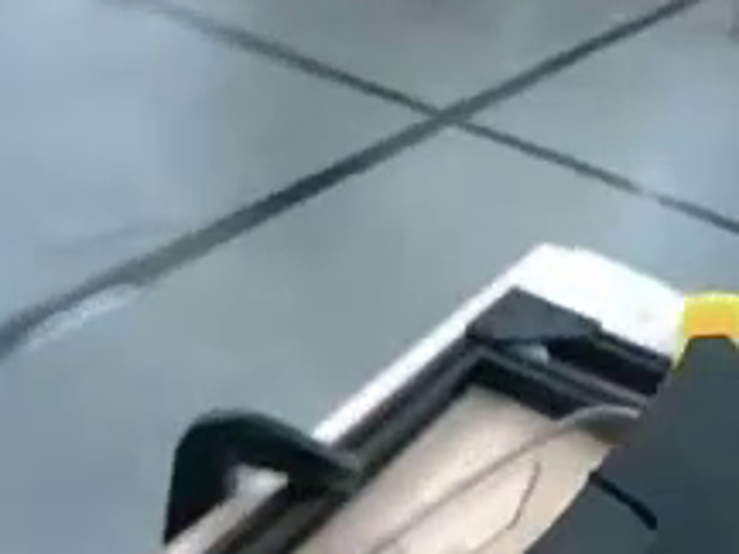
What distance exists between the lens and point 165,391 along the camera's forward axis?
1.918 metres

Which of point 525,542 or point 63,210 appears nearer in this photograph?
point 525,542

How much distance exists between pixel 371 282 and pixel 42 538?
820mm

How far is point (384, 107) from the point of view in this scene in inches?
117.92

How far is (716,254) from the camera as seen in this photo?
2.467 metres

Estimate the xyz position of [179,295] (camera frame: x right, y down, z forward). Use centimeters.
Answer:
(-32.9, 3.0, 217.0)

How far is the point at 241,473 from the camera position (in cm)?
55.4

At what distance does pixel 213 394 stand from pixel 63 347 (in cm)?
27.7

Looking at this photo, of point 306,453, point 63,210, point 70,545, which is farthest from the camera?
point 63,210

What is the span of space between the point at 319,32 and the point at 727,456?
3.346 meters

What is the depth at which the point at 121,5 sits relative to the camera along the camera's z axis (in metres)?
3.499

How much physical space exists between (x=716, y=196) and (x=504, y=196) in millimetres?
553

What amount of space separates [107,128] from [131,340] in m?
0.860

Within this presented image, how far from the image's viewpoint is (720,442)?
80 mm

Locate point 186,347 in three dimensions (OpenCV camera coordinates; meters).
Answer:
(-0.295, 0.116, 2.032)

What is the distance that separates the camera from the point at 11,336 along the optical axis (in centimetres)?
201.4

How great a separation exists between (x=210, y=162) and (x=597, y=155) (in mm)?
955

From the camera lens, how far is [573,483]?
1.931ft

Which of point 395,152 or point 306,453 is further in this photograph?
point 395,152

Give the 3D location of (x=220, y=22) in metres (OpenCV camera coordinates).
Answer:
(-0.411, -0.739, 3.340)

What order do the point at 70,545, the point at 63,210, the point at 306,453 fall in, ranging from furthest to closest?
the point at 63,210
the point at 70,545
the point at 306,453

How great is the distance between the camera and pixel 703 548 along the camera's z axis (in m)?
0.065
